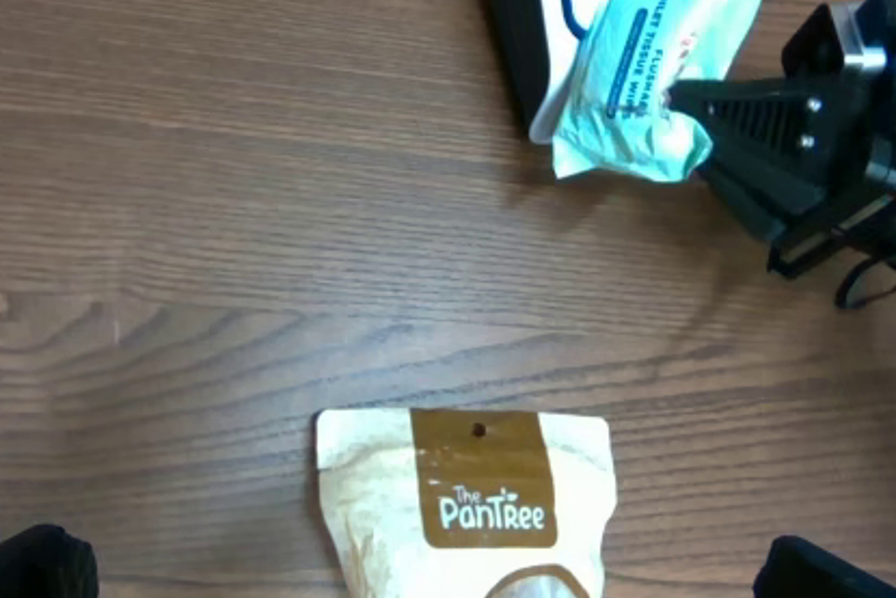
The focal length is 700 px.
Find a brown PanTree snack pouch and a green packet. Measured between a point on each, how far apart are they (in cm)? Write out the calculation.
Brown PanTree snack pouch: pixel (467, 493), depth ≈ 31.5 cm
Green packet: pixel (672, 22), depth ≈ 30.4 cm
Gap across the image ≈ 22.6 cm
Depth gap = 31.5 - 30.4 = 1.1 cm
Total distance = sqrt(gap across the image^2 + depth gap^2) = sqrt(22.6^2 + 1.1^2) = 22.6 cm
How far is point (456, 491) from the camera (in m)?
0.314
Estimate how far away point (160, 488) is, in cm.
31.3
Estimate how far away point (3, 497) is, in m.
0.297
